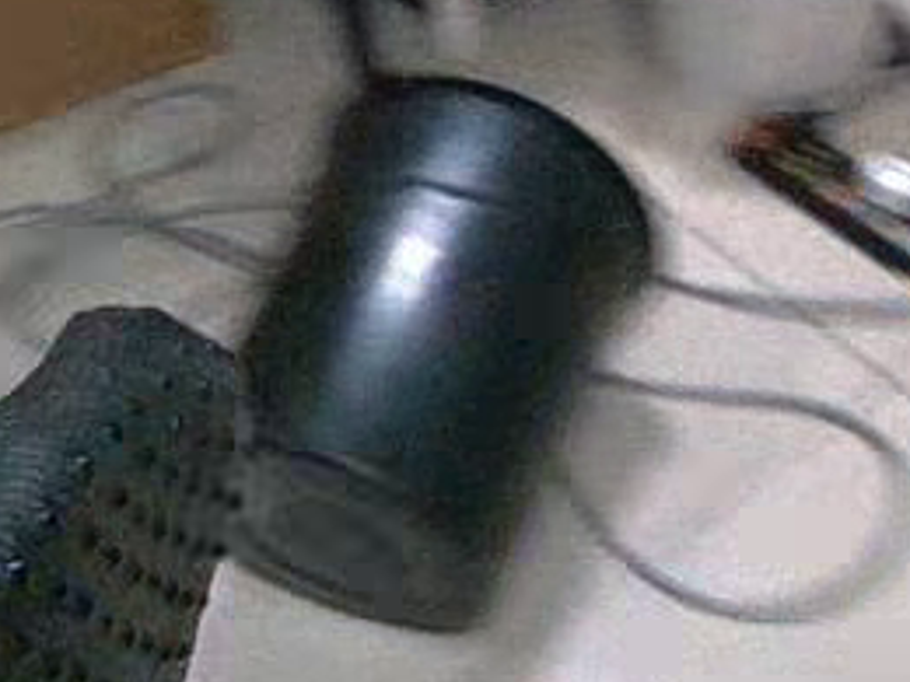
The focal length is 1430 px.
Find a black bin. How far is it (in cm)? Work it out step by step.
Pixel: (467, 264)
Edges: (324, 598), (535, 102)
Size in pixels = √((535 - 324)² + (598 - 102)²) = 539 px
Physical size ≈ 31.2 cm
Distance from the camera = focal length · physical size / size in pixels = 1430 · 31.2 / 539 = 82.8 cm
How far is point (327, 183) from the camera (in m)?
0.823
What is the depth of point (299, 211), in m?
0.832
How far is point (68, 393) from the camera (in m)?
0.082
